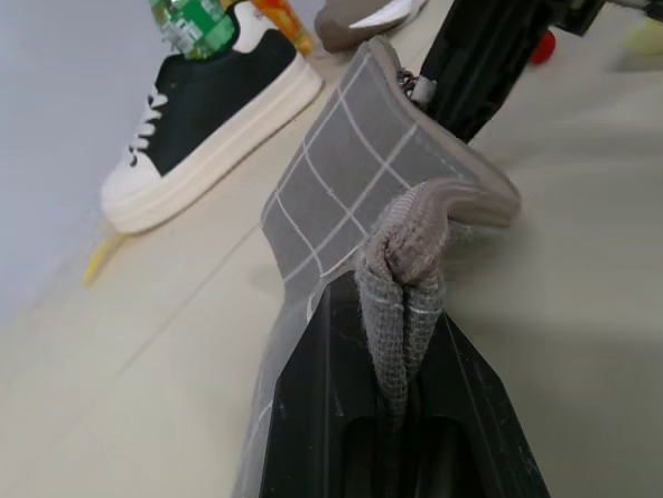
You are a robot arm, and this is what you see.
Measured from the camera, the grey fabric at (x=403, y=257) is 6.5 centimeters away.
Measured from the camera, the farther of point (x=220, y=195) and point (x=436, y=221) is point (x=220, y=195).
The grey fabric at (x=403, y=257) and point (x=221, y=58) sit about 39.4 centimeters from each other.
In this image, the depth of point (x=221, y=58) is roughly 40.1 centimeters.
